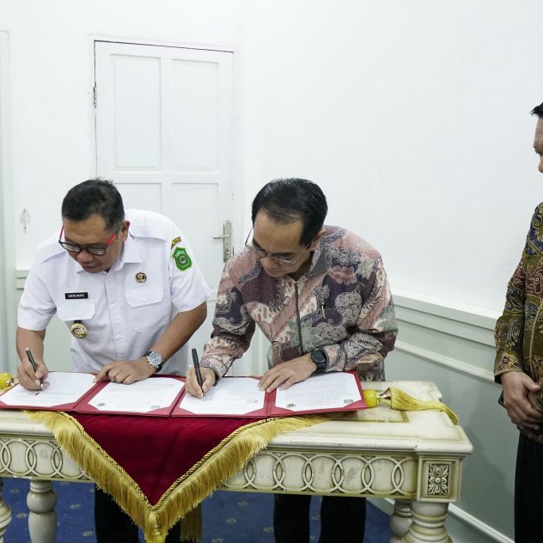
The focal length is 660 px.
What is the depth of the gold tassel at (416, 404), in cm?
169.7
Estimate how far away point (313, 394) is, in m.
1.70
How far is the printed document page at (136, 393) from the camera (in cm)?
176.6
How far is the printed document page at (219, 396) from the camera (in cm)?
171.6
